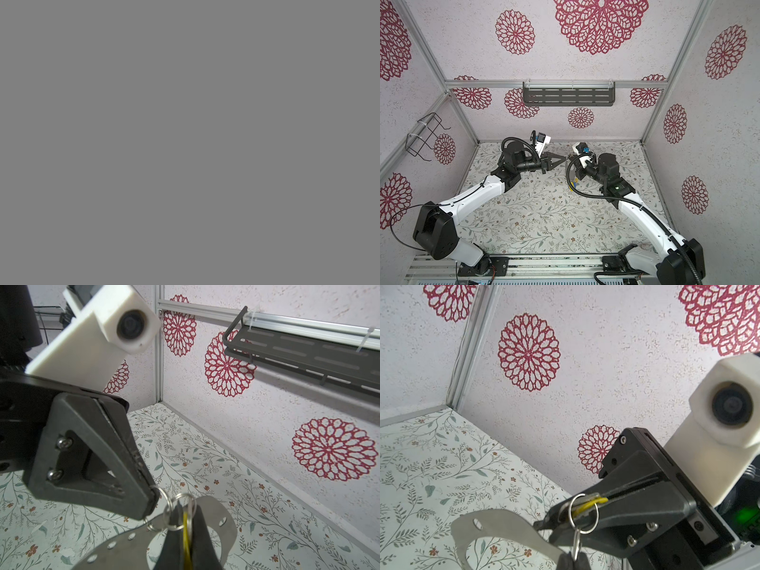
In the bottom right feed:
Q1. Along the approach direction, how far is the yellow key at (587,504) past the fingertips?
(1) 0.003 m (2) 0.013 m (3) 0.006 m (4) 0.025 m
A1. 4

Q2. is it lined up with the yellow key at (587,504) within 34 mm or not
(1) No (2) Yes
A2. 2

